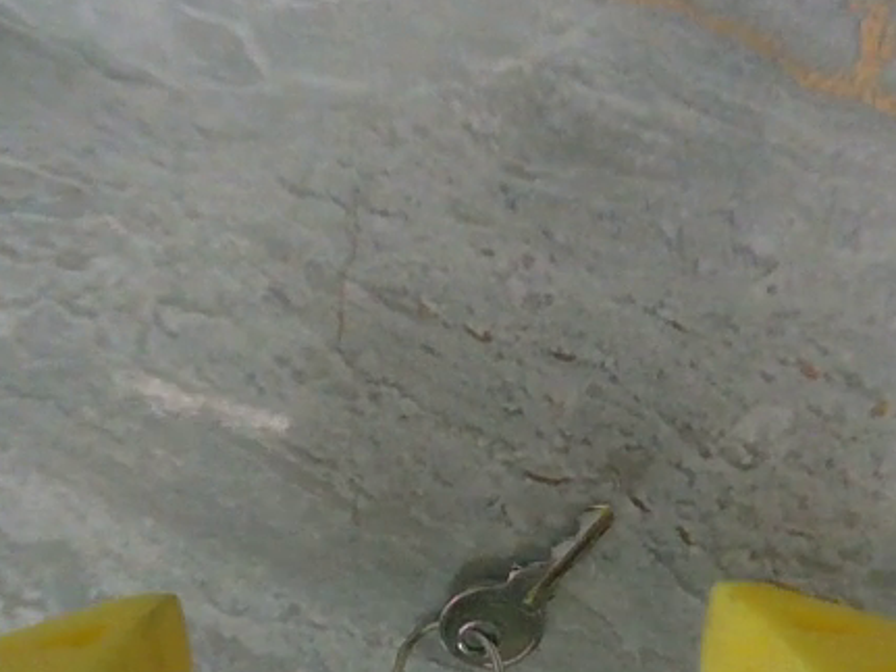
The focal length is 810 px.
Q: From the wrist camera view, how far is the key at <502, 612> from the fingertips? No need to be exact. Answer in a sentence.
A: The gap between the jaw tips and the key at <502, 612> is about 2cm.
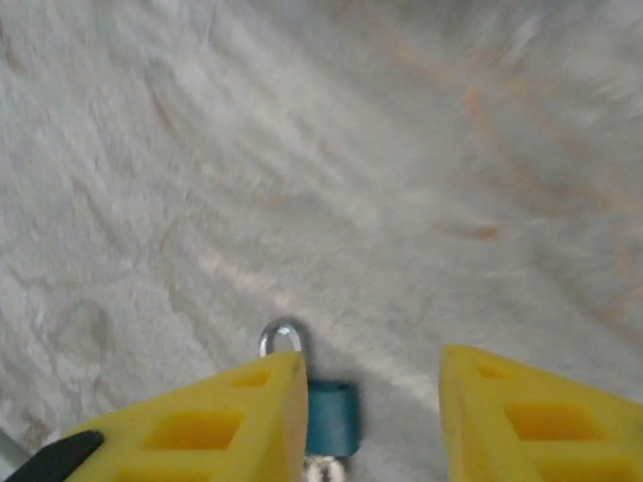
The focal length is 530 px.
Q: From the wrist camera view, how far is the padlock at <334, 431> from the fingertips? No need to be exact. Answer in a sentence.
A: The gap between the jaw tips and the padlock at <334, 431> is about 12cm.
